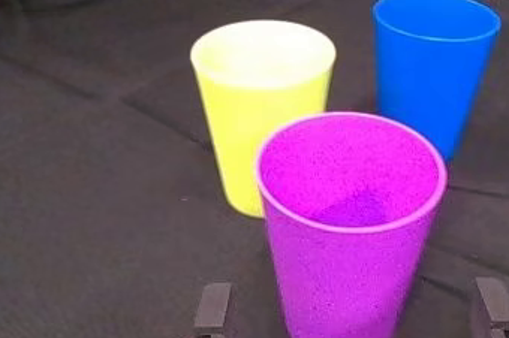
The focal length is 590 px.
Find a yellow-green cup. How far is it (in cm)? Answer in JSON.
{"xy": [265, 71], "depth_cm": 29.8}
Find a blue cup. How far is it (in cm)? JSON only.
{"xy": [437, 96], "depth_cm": 29.7}
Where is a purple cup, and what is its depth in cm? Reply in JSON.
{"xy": [351, 183], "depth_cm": 23.7}
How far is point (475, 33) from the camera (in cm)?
32.0
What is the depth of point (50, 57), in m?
0.425
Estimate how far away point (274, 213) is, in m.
0.183
